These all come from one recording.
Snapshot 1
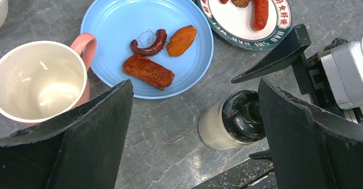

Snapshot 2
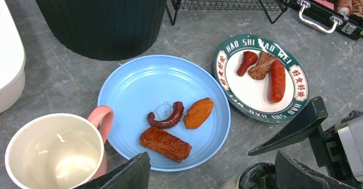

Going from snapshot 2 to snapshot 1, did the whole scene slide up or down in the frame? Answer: up
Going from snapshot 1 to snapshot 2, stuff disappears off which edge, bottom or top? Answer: bottom
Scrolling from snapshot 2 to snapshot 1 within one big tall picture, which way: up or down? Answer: down
